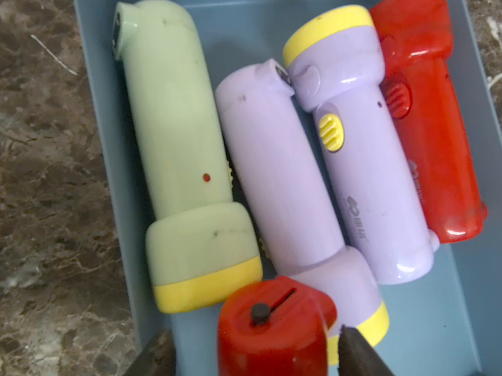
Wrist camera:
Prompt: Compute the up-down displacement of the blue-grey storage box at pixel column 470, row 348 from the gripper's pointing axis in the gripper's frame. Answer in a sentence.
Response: For the arm to point straight at the blue-grey storage box, its up/down shift in the gripper's own frame is 7.6 cm down.

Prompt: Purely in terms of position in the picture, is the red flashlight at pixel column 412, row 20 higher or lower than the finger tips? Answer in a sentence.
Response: In the picture, the red flashlight at pixel column 412, row 20 appears higher than the finger tips.

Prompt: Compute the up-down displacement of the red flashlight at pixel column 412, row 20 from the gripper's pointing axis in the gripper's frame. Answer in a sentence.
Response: For the arm to point straight at the red flashlight at pixel column 412, row 20, its up/down shift in the gripper's own frame is 9.0 cm up.

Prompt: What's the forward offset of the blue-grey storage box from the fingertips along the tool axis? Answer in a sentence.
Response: Along the tool axis, the blue-grey storage box sits beyond the tool tip by 5.2 cm.

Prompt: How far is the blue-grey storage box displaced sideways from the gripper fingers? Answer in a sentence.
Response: For the fingers to line up with the blue-grey storage box, the hand should shift 13.0 cm right.

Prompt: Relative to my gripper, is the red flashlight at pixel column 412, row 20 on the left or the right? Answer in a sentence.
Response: Relative to the gripper, the red flashlight at pixel column 412, row 20 is on the right.

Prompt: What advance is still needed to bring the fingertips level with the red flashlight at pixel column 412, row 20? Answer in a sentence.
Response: The red flashlight at pixel column 412, row 20 lies ahead of the gripper tips, along the gripper axis, by 9.7 cm.

